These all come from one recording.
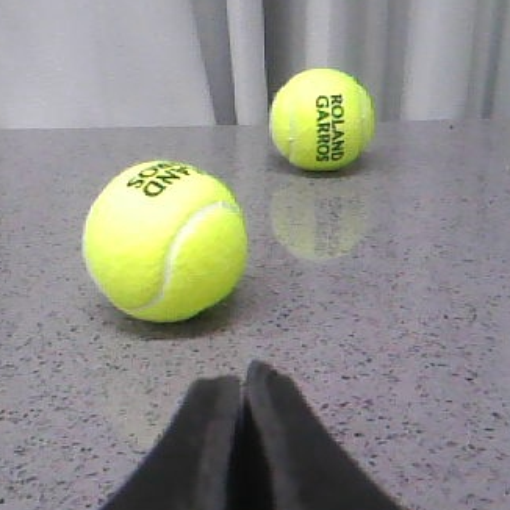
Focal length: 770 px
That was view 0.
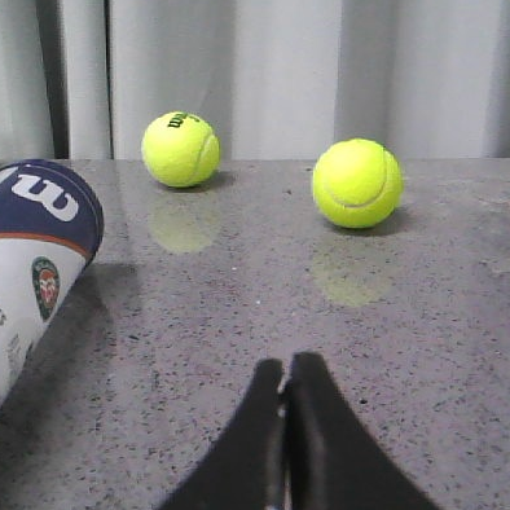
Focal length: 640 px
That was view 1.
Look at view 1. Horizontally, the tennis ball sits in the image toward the right.
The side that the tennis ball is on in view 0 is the left.
